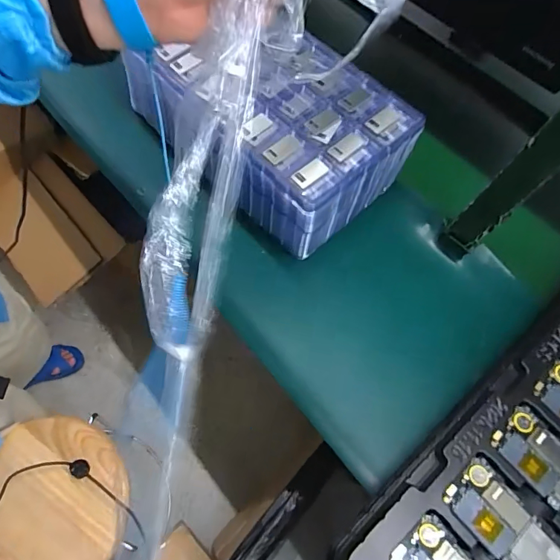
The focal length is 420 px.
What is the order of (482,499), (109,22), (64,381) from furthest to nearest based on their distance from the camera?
(64,381), (482,499), (109,22)

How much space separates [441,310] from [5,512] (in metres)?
0.745

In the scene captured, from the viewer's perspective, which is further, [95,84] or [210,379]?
[210,379]

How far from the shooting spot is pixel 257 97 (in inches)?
21.83

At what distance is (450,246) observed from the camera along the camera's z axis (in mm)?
634

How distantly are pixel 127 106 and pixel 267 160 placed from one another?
32.0cm

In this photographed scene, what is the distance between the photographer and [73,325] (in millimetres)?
1229

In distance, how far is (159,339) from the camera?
26.5 cm

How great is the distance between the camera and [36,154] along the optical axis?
113.2cm

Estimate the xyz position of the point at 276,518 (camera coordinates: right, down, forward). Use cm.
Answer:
(-0.9, 36.3, 63.0)

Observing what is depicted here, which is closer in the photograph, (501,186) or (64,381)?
(501,186)

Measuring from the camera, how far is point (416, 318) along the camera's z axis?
2.015 ft

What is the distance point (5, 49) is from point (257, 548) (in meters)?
0.665

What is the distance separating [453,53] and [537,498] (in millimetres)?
758

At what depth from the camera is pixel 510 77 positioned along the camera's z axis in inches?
31.28

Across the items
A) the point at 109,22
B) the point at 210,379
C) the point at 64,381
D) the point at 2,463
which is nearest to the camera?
the point at 109,22

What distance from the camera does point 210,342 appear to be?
141.3cm

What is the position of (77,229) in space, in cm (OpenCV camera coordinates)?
(-55.8, -13.8, 109.7)

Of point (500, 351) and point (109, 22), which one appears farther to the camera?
point (500, 351)

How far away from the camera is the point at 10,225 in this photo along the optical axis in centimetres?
114.9

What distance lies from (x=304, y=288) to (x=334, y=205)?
151 mm

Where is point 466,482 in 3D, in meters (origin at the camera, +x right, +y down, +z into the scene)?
(0.189, 0.211, 0.455)

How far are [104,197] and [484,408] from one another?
0.962 meters
